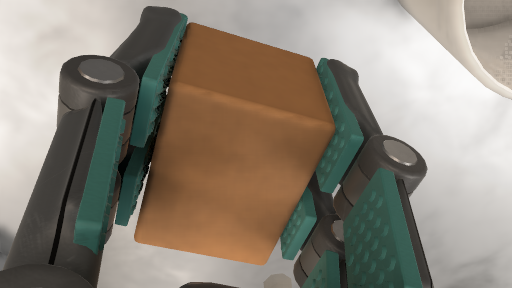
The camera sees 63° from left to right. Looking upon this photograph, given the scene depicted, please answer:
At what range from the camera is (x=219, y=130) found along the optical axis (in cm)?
10.9

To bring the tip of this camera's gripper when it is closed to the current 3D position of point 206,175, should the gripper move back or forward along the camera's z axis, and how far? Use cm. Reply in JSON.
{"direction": "back", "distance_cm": 1.8}

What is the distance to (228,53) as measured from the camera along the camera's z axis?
12.5 cm

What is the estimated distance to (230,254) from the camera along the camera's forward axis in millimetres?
138

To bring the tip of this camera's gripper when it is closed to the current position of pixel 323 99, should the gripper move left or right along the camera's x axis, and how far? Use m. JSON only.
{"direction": "right", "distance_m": 0.027}

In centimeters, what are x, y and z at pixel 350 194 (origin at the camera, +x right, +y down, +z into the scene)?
(2.4, 1.3, 10.6)

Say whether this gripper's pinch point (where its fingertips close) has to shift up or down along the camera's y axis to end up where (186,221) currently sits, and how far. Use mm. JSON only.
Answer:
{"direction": "down", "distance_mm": 29}

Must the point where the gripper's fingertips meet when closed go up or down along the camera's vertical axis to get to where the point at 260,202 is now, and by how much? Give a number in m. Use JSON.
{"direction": "down", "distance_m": 0.023}

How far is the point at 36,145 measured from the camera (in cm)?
32.0

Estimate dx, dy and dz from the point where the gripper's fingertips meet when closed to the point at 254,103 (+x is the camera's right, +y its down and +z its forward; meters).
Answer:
(0.007, -0.005, -0.029)

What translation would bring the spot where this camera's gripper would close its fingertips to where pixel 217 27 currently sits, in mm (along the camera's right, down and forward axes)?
(-18, -70, 137)

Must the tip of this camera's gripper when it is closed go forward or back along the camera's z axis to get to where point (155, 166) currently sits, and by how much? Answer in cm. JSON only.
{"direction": "back", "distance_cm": 2.0}

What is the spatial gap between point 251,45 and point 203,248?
0.068 m

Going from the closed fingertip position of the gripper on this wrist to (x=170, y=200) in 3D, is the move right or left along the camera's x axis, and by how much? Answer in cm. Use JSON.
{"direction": "left", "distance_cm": 1.8}

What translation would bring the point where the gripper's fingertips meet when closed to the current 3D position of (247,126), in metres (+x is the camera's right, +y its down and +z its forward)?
(0.005, 0.001, -0.027)

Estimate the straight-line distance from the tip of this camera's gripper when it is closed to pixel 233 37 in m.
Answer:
0.029

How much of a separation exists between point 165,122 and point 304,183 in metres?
0.043

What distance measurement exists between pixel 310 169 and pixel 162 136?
42 millimetres

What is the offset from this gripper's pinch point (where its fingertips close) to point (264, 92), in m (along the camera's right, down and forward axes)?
(0.010, -0.008, -0.023)

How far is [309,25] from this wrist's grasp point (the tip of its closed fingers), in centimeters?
16.3
